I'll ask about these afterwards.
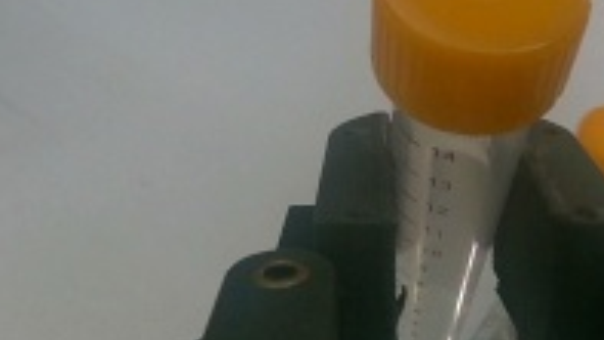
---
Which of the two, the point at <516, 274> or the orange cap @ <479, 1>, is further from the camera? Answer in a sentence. In this photo, of the point at <516, 274> and the orange cap @ <479, 1>, the more distant one is the point at <516, 274>.
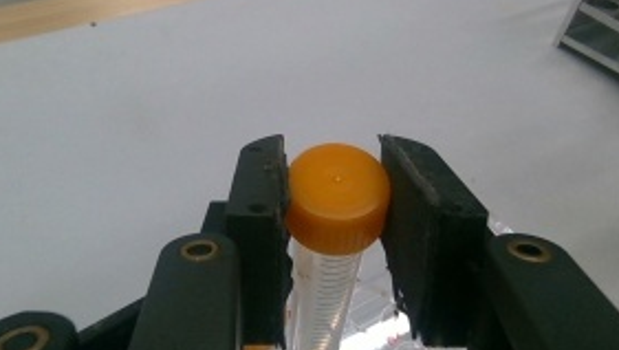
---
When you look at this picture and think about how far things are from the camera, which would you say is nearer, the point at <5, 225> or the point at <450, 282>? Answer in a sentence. When the point at <5, 225> and the point at <450, 282> are compared by distance to the camera, the closer is the point at <450, 282>.
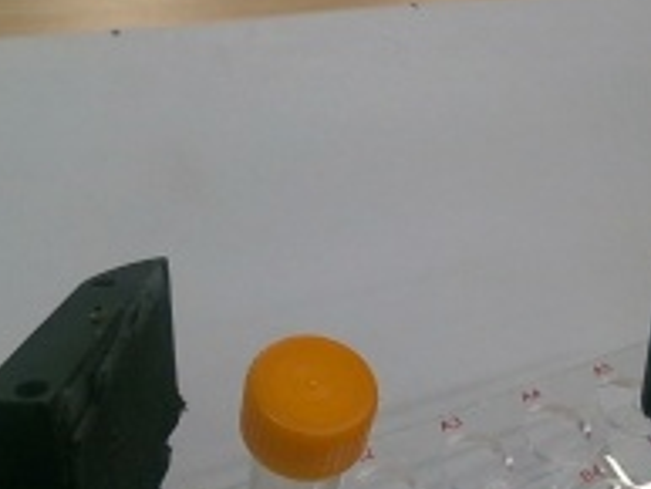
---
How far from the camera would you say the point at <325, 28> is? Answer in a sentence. The point at <325, 28> has a depth from the camera of 467 millimetres.
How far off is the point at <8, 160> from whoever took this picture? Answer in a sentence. From where the picture was taken, the point at <8, 160> is about 335 millimetres away.
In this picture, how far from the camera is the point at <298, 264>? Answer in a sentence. The depth of the point at <298, 264> is 308 millimetres.
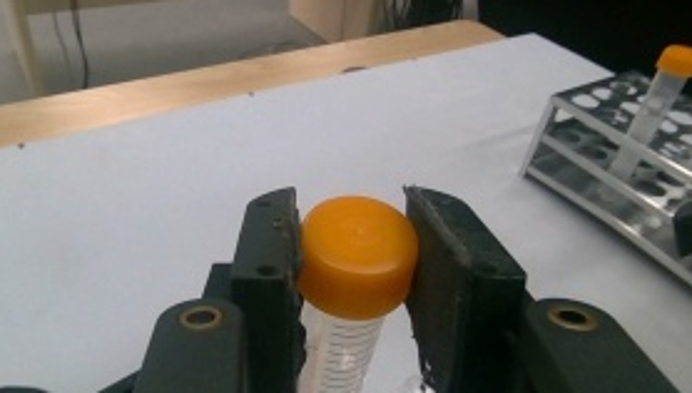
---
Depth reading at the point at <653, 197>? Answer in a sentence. The scene depth at the point at <653, 197> is 374 millimetres.
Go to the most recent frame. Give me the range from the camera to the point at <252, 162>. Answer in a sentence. The point at <252, 162> sits 418 millimetres from the camera.
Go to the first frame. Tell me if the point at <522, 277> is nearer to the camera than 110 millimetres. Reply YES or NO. YES
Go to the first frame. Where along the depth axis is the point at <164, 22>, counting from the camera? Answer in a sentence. Looking through the camera, the point at <164, 22> is about 391 millimetres away.
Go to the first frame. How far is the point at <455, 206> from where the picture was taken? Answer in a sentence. From the lens, the point at <455, 206> is about 82 millimetres away.
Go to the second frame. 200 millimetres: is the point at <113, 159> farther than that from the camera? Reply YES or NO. YES
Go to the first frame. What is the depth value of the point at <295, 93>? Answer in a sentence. The point at <295, 93> is at a depth of 347 millimetres.
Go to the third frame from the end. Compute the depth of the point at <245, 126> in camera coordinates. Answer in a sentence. From where the picture was taken, the point at <245, 126> is about 325 millimetres away.
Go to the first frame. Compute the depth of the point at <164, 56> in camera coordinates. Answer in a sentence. The scene depth at the point at <164, 56> is 372 millimetres.
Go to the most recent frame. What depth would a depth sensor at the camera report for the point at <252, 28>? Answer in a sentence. The estimated depth of the point at <252, 28> from the camera is 2238 millimetres.
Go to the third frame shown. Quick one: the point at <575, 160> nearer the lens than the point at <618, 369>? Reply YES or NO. NO
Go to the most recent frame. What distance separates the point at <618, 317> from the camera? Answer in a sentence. The scene depth at the point at <618, 317> is 345 millimetres.
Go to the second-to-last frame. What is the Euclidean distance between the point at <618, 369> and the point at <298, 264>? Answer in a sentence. A string stretched from the point at <618, 369> to the point at <298, 264> would measure 148 millimetres.
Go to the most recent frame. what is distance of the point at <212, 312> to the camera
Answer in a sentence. In camera coordinates, the point at <212, 312> has a depth of 72 millimetres.
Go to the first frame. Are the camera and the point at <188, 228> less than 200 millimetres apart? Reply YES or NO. NO
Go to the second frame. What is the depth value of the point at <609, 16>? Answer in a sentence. In camera coordinates, the point at <609, 16> has a depth of 368 millimetres.
